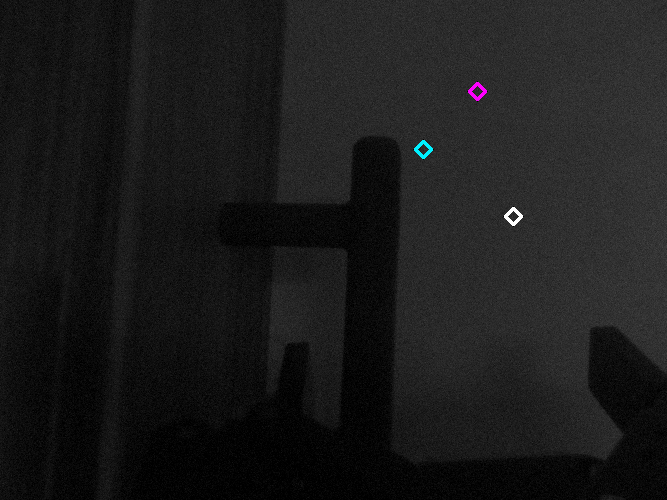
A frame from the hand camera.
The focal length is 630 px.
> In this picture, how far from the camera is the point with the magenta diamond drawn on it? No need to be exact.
9in
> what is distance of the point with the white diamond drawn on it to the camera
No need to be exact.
9in
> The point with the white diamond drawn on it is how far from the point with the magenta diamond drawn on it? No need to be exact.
2in
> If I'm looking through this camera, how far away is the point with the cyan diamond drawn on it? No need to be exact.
9in
